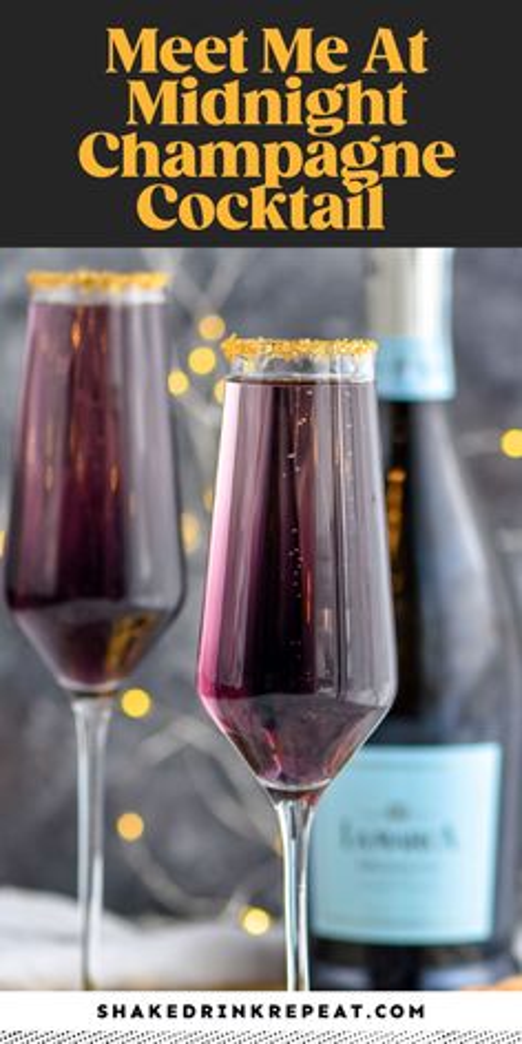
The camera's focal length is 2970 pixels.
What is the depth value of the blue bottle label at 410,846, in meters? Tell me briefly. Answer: The camera is 1.178 meters from the blue bottle label at 410,846.
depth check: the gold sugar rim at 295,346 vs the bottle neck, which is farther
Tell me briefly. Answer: The more distant is the bottle neck.
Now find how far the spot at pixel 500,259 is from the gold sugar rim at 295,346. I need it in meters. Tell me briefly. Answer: Around 0.401 meters.
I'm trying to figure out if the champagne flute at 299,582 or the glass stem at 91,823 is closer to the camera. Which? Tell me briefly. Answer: Looks like the champagne flute.
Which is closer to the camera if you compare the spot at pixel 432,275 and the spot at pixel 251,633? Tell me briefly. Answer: Should be the spot at pixel 251,633.
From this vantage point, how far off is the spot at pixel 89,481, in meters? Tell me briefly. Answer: I'd estimate 1.077 meters.
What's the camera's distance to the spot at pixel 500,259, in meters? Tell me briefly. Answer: I'd say 1.318 meters.
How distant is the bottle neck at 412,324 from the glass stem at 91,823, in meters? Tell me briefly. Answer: About 0.239 meters.
